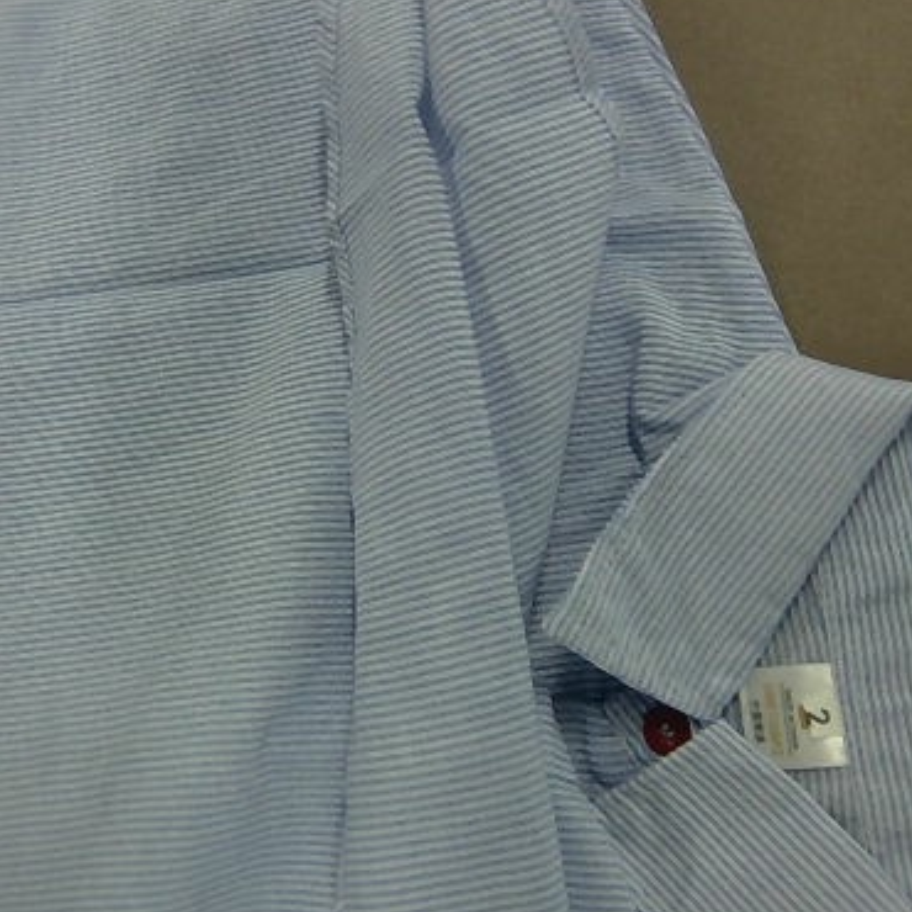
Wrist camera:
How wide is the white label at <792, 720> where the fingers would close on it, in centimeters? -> Approximately 2.5 centimeters.
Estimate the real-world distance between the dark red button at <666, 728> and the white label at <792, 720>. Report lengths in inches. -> Straight line: 1.3 inches.
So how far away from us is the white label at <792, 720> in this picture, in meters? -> 0.292 meters or so.
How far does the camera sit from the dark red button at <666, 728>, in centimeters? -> The dark red button at <666, 728> sits about 29.5 centimeters away.
